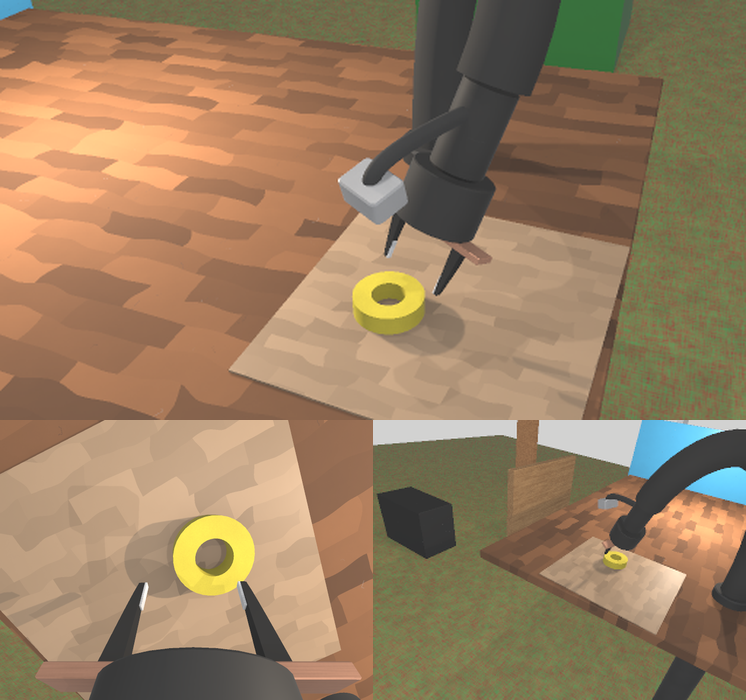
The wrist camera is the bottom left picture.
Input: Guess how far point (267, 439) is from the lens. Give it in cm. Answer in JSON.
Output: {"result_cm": 13.9}
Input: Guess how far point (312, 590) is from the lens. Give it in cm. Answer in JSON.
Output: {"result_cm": 18.3}
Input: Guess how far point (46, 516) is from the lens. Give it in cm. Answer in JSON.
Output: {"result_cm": 13.9}
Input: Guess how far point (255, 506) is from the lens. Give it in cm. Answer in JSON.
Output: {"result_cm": 15.3}
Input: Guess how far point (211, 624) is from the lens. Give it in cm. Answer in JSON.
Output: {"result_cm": 18.3}
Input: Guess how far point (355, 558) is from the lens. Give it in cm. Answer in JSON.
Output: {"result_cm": 18.0}
